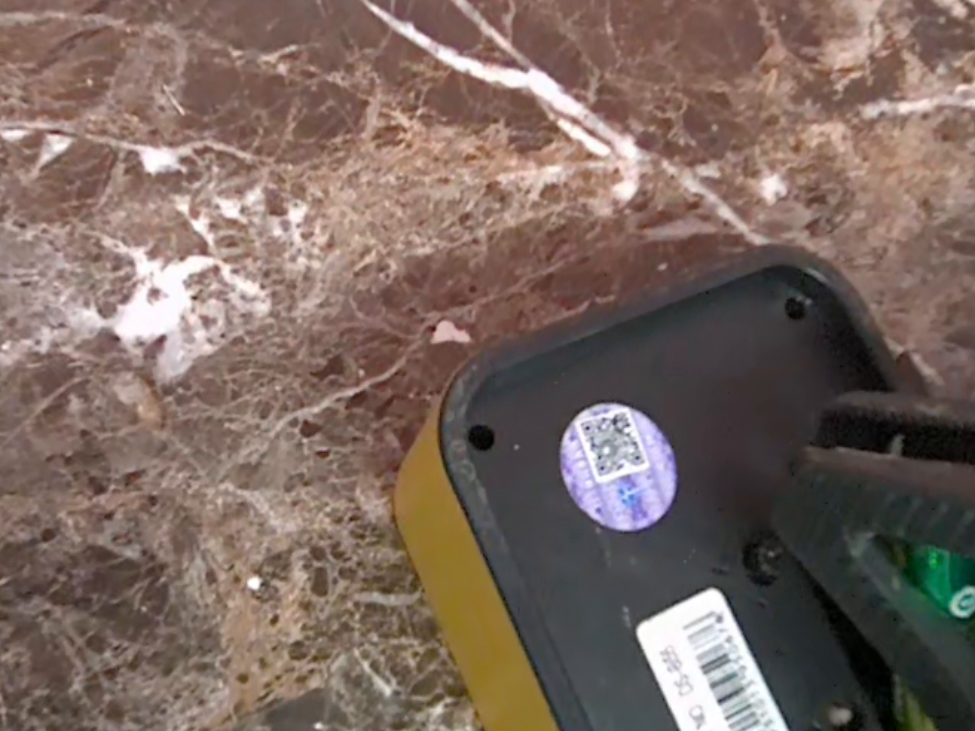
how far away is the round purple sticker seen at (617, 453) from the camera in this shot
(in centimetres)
18.8 cm
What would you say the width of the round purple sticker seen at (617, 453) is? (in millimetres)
23 mm
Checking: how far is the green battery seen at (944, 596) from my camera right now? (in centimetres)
17.4 cm
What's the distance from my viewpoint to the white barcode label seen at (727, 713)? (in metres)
0.177 m
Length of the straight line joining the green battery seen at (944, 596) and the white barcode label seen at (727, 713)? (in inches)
1.6 in
